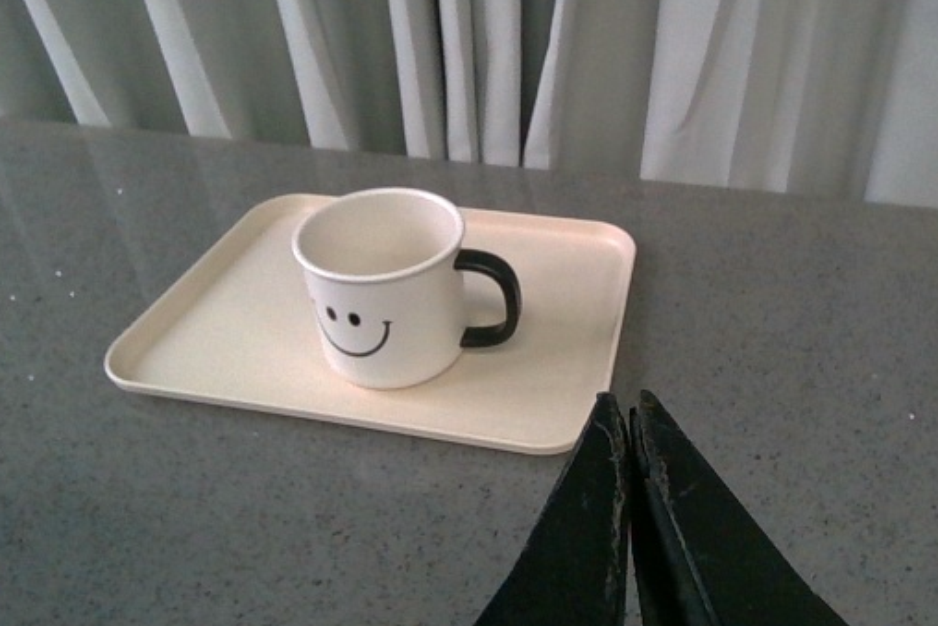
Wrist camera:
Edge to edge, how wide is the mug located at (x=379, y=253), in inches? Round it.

4 in

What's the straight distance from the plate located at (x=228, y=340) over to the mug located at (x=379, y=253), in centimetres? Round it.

11 cm

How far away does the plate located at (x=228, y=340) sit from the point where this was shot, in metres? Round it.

0.47 m

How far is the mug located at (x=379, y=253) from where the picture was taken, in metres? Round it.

0.47 m

